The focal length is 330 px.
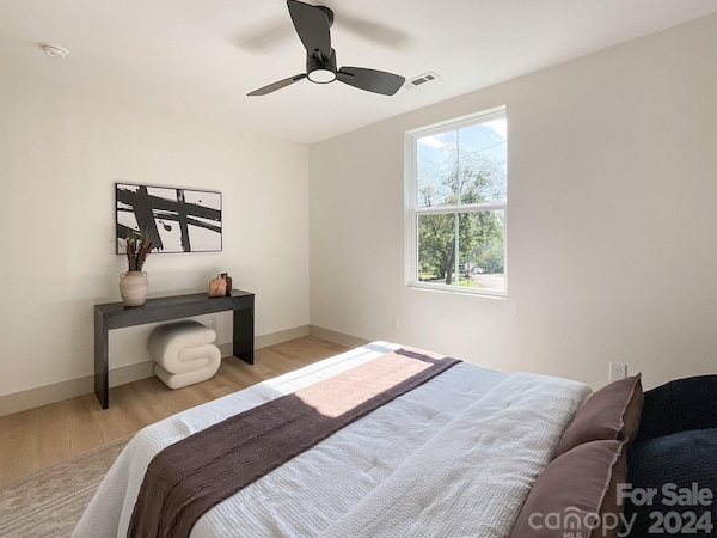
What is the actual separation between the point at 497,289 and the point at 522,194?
0.84 metres

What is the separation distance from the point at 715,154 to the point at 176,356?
4085 mm

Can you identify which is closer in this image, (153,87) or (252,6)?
(252,6)

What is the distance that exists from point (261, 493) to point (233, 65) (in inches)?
105

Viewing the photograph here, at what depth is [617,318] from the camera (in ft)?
7.68

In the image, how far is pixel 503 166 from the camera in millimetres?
2877

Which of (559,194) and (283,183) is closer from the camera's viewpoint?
(559,194)

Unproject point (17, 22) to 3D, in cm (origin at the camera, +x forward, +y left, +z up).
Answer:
(191, 197, 143)

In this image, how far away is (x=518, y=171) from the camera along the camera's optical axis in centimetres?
273

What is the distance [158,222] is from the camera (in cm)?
320

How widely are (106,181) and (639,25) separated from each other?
410cm

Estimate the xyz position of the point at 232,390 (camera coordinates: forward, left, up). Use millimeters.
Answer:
(2991, 1131, -1083)

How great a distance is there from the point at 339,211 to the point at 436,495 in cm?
351

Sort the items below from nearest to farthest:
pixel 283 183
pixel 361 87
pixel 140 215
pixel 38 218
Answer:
1. pixel 361 87
2. pixel 38 218
3. pixel 140 215
4. pixel 283 183

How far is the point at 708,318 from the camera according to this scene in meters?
2.04

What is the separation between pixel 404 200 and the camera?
3.51 meters

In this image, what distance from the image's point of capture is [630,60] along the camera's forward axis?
7.27 feet

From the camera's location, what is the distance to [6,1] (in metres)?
1.75

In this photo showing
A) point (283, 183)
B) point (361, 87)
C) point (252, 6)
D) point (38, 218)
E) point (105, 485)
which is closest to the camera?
point (105, 485)

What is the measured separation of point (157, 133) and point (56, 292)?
165 cm

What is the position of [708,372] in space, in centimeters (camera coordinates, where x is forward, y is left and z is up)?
(204, -213, -63)

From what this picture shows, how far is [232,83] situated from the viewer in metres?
2.70

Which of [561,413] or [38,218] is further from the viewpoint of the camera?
[38,218]
